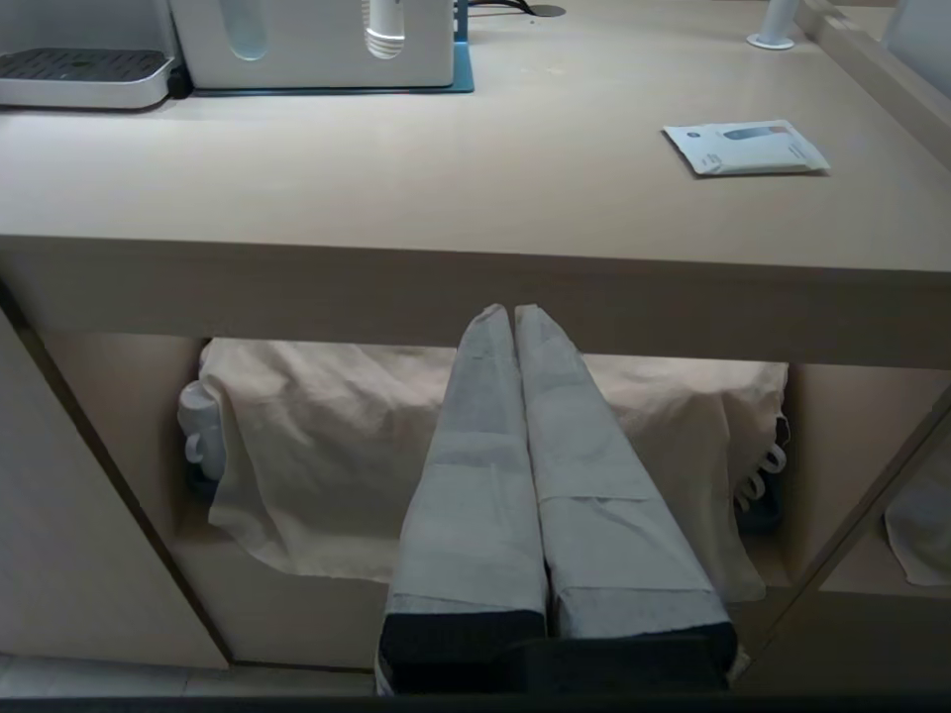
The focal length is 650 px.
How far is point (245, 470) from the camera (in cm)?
83.8
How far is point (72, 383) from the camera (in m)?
0.63
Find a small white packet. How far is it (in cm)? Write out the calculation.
Position in the image: (758, 147)
Edges: (682, 152), (812, 144)
Size in the image = √((812 − 682)² + (152 − 144)²) = 130 px
True size ≈ 12.1 cm
Depth = focal length × true size / size in the image = 650 × 12.1 / 130 = 60.5 cm
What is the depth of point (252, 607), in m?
0.94
